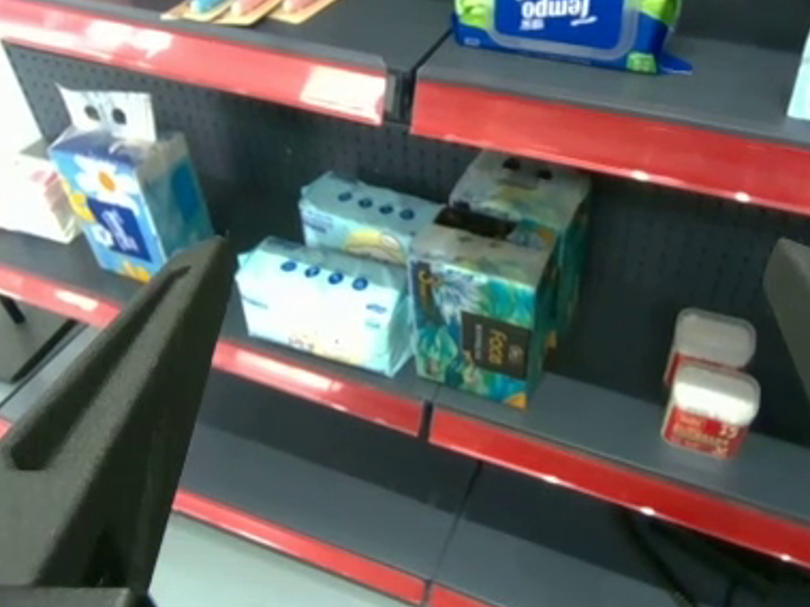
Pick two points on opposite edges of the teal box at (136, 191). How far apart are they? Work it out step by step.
True size ≈ 14.8 cm
Endpoints: (79, 217), (190, 167)
Size in pixels = sqrt((190 - 79)^2 + (217 - 167)^2) = 122 px
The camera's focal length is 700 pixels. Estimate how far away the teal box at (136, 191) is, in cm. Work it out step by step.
Distance from the camera = focal length * true size / size in pixels = 700 * 14.8 / 122 = 84.9 cm
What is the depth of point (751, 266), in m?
0.820
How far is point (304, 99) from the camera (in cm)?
54.9
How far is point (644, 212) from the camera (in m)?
0.830
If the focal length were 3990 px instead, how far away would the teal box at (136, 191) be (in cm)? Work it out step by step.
Distance from the camera = focal length * true size / size in pixels = 3990 * 14.8 / 122 = 484.0 cm
